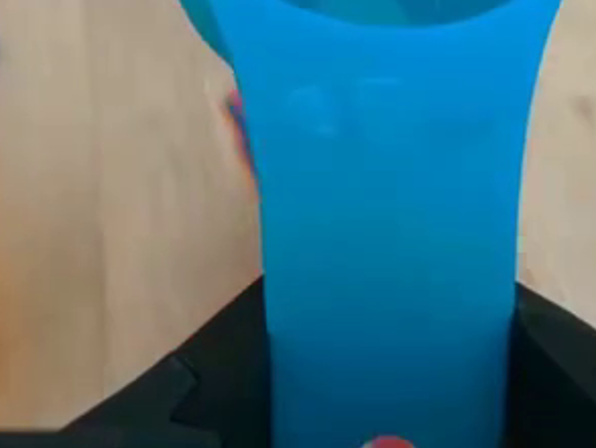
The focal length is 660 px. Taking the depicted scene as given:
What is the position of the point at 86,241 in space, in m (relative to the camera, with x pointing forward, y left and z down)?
(0.231, 0.074, 0.006)

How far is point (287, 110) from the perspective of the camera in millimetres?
81

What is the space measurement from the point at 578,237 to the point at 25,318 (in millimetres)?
186

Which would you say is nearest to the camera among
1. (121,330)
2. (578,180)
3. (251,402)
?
(251,402)

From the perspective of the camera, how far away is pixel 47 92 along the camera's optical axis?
27.0 centimetres

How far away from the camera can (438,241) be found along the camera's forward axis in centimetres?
8.3

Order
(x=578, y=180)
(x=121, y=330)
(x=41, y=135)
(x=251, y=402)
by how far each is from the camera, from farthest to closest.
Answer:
(x=41, y=135), (x=578, y=180), (x=121, y=330), (x=251, y=402)

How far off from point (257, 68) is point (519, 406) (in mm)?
52

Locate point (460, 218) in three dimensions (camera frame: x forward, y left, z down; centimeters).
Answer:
(8.3, -2.0, -0.1)

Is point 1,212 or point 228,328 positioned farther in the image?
point 1,212

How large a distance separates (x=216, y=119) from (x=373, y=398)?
0.624ft

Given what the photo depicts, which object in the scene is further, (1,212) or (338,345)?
(1,212)

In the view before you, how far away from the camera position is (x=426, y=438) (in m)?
0.085

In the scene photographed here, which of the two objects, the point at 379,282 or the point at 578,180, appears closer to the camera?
the point at 379,282

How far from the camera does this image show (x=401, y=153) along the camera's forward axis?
8.2 centimetres

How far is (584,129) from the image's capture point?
24.7cm

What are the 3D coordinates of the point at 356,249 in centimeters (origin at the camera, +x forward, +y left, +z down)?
(8.2, -0.7, 0.3)

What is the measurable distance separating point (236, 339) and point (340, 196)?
0.021 meters

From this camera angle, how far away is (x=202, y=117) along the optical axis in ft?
0.850

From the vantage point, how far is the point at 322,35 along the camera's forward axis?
0.080 meters

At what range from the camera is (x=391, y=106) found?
81 millimetres

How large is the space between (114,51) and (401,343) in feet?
0.775
